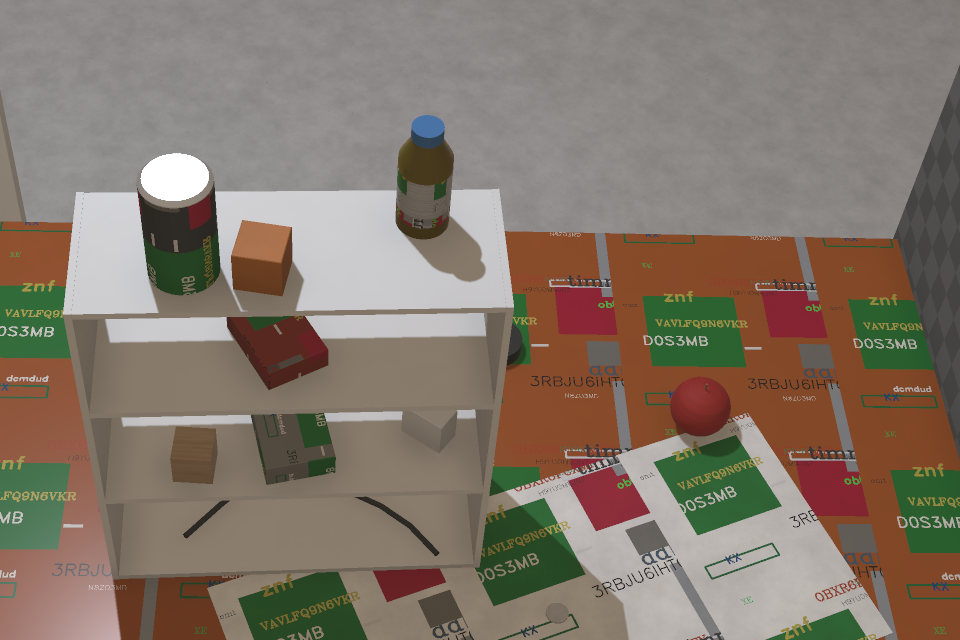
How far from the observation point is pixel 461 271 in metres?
1.524

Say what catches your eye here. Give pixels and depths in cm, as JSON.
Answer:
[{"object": "can", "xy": [179, 224], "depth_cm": 140.5}, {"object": "box", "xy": [279, 347], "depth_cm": 160.4}]

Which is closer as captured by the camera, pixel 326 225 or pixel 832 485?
pixel 326 225

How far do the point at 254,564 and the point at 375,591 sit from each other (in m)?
0.138

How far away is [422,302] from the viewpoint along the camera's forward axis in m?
1.496

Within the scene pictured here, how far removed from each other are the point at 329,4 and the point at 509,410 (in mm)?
1866

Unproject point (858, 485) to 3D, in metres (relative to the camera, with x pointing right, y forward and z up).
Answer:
(0.452, 1.951, -0.198)

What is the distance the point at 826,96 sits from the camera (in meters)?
3.544

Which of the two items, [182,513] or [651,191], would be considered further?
[651,191]

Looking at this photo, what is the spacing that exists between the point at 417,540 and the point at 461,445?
15.5 cm

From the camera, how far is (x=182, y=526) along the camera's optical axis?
1.837m

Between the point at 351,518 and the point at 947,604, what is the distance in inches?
26.90

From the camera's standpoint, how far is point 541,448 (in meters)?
1.953

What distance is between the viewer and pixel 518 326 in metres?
2.075

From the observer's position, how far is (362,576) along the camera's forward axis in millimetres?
1820

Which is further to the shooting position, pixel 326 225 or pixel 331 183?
pixel 331 183

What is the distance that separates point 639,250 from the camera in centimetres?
217.7

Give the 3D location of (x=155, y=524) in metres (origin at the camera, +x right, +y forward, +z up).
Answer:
(-0.365, 1.837, -0.230)
